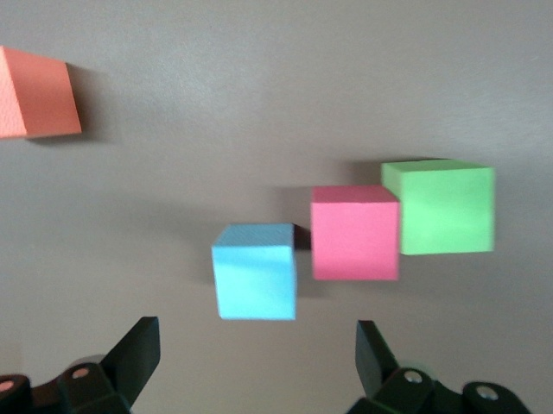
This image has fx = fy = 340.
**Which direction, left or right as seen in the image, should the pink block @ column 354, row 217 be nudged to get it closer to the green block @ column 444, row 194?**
right

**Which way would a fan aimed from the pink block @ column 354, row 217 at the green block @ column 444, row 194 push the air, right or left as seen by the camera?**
right

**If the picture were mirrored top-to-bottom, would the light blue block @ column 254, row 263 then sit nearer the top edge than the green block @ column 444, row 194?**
yes

